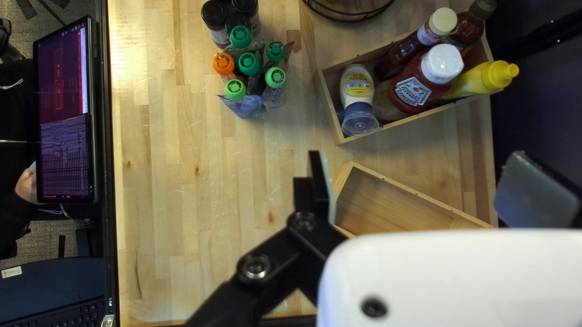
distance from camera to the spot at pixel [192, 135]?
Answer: Close to 632 millimetres.
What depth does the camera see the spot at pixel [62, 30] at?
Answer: Approximately 653 millimetres.
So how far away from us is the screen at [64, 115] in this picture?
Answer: 650 millimetres, roughly.
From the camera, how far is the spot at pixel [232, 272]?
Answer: About 628 millimetres.
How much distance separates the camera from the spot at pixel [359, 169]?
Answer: It's roughly 591 millimetres from the lens.
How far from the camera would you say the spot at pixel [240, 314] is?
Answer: It's 85 millimetres away.
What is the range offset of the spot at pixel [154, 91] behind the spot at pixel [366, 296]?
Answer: 565 millimetres more distance.
